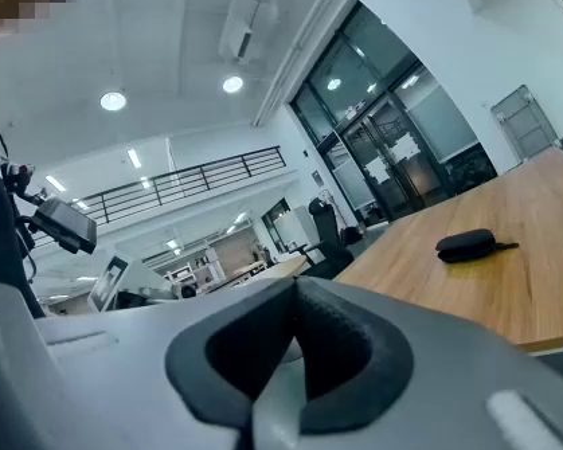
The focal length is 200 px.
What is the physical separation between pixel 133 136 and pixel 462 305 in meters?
5.545

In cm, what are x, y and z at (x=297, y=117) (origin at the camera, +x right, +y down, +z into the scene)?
(39.7, -280.2, 479.7)

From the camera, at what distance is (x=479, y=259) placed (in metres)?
0.349

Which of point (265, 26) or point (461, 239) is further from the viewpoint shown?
point (265, 26)

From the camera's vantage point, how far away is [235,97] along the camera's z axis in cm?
455.0

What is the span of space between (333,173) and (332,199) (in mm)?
663

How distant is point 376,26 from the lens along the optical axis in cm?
229.2

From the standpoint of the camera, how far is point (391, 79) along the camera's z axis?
8.718 feet

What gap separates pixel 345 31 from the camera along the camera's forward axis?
9.112ft

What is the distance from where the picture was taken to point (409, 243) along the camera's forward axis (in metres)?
0.742

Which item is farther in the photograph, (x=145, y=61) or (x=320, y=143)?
(x=320, y=143)

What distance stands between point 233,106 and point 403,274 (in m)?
5.568

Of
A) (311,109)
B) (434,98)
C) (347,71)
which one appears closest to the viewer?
(434,98)

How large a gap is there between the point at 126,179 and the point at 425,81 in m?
6.280

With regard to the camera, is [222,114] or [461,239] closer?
[461,239]

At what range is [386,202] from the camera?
4.055 m

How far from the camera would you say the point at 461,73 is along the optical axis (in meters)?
1.640

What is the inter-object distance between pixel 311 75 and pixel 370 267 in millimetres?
4967

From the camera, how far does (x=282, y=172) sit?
517.7cm

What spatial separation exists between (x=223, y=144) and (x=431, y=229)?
514.2 centimetres

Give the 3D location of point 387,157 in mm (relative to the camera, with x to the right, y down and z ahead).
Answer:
(2120, -1279, 3550)

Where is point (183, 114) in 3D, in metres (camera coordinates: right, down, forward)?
(-2.436, -2.540, 4.194)

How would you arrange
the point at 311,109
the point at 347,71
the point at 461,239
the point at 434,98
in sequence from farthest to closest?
the point at 311,109
the point at 347,71
the point at 434,98
the point at 461,239
